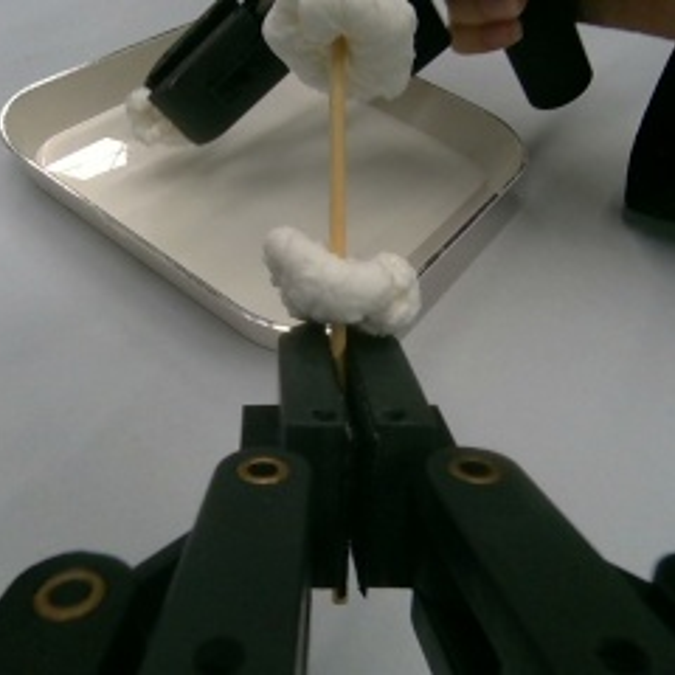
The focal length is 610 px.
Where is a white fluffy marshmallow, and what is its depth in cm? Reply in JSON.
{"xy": [347, 291], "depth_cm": 7.9}
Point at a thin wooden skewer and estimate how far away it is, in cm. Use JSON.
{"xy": [338, 66], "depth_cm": 9.3}
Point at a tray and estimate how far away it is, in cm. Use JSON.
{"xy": [189, 203], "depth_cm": 21.2}
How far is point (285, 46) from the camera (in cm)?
9.7
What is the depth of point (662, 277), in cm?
22.1
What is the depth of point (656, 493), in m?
0.164
